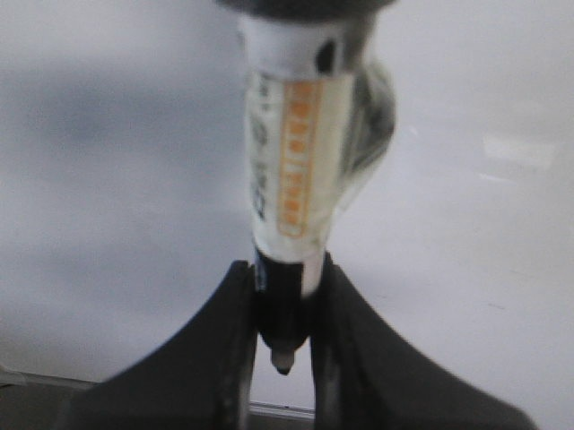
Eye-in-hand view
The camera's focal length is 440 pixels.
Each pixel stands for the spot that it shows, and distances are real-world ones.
From point (145, 214), how far is point (273, 282)? No need to be exact. Spell it out.
Ninety-seven millimetres
From point (254, 100), how far is point (139, 336)? No need to be exact. Spell it out.
Two hundred thirty millimetres
From point (12, 102), how far is point (358, 226)? No need to be exact. Spell it out.
One hundred twenty-eight millimetres
How much further away from here is point (145, 214) than point (12, 102)? No need to be exact. Spell it out.
Thirty-three millimetres
What's the distance to point (358, 226) from the camera position? No need to be exact. Spell it out.
One hundred sixty-nine millimetres
